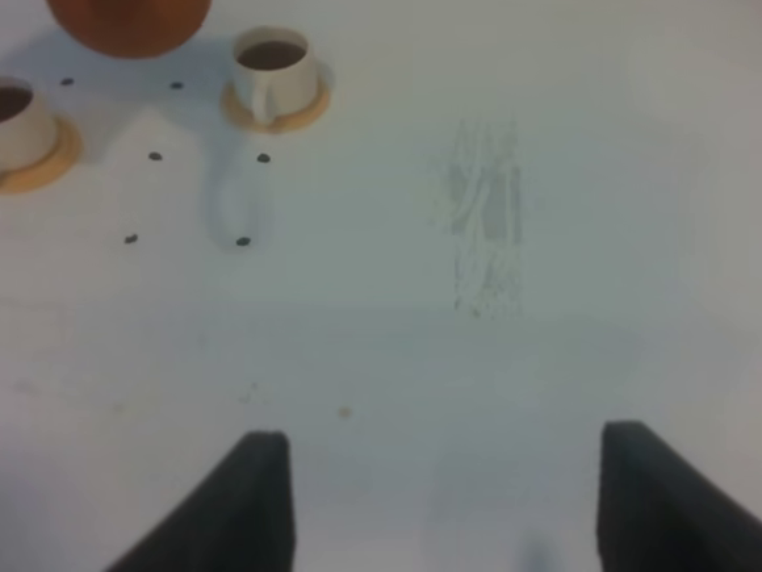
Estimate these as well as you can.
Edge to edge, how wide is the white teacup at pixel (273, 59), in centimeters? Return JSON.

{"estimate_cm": 5.5}

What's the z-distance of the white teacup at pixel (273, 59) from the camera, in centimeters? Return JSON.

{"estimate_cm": 54.3}

